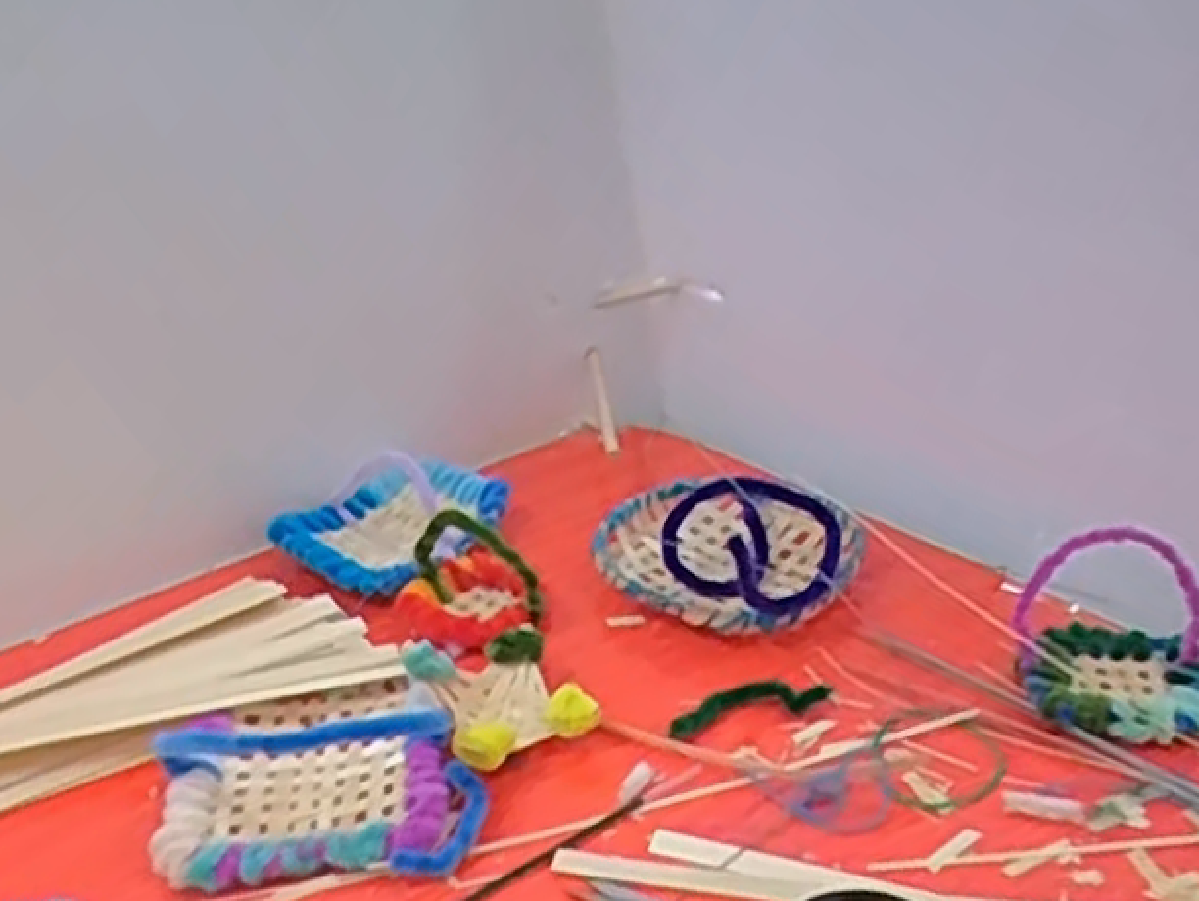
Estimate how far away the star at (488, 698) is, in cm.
45.7
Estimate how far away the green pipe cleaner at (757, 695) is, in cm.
46.5
